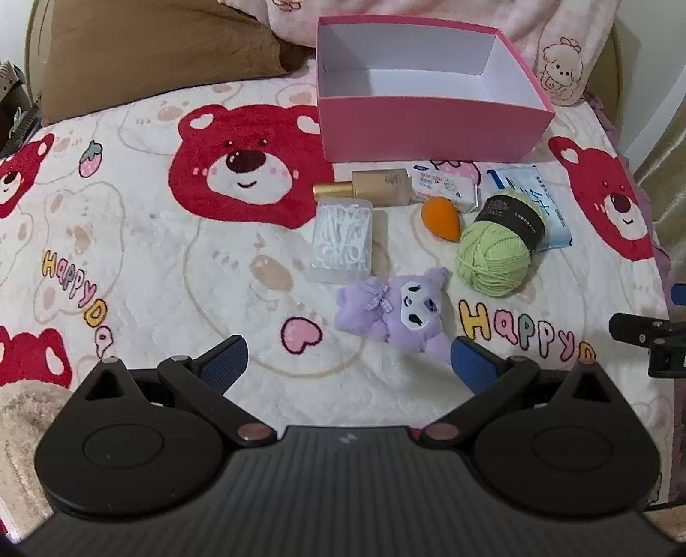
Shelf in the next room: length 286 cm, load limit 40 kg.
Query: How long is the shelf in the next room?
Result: The shelf in the next room is 286 cm long.
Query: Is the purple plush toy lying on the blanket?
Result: Yes, it is.
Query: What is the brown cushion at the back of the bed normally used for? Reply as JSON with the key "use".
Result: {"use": "resting the head or leaning against"}
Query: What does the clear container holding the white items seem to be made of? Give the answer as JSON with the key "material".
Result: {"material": "plastic"}
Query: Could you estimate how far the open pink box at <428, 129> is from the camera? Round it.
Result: 33cm
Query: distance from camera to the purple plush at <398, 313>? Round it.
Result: 27cm
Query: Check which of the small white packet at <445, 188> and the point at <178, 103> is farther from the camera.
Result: the point at <178, 103>
